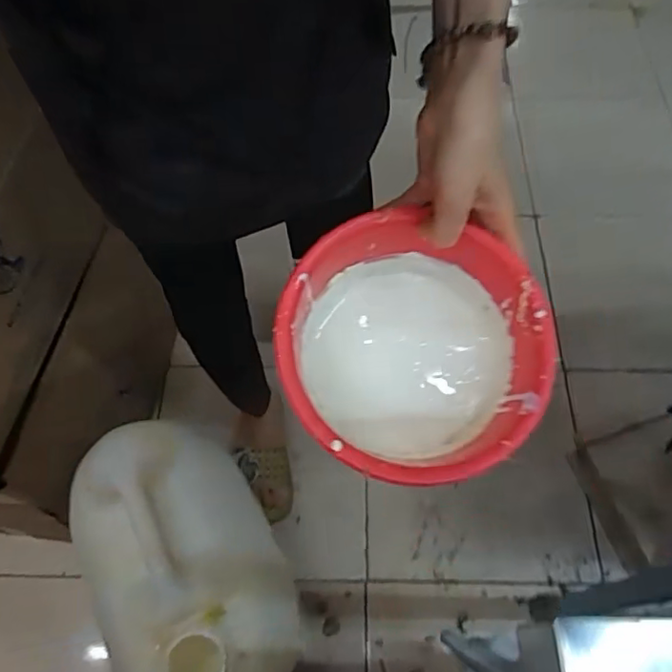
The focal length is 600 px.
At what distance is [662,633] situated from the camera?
0.302m

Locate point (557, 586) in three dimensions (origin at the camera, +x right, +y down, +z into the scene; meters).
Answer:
(0.380, 0.429, 1.021)

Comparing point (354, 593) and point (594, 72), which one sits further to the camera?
point (594, 72)

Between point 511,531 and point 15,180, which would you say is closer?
point 15,180

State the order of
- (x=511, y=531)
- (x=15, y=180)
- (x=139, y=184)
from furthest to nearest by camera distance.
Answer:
(x=511, y=531), (x=15, y=180), (x=139, y=184)

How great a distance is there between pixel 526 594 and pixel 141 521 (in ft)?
2.303

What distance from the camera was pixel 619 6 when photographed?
1789mm

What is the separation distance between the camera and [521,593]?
101.5 cm

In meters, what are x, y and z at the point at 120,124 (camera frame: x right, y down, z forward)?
(-0.185, -0.182, 0.512)

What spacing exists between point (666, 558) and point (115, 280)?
101.5 cm

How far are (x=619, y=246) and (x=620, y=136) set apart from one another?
1.036 feet

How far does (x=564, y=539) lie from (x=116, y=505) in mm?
788

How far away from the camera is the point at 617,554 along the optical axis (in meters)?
1.029

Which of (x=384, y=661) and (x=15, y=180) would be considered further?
(x=384, y=661)

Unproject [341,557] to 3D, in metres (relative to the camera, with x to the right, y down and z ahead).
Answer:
(0.009, 0.386, 1.036)

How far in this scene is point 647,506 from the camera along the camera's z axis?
41.36 inches

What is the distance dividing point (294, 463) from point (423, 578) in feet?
0.982

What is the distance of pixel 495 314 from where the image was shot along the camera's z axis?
18.29 inches

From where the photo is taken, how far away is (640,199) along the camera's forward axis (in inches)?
62.69

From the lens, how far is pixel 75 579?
1021 millimetres

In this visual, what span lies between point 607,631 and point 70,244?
29.95 inches

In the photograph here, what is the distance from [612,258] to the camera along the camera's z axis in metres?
1.629

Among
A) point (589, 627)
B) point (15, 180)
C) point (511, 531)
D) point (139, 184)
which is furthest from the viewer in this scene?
point (511, 531)
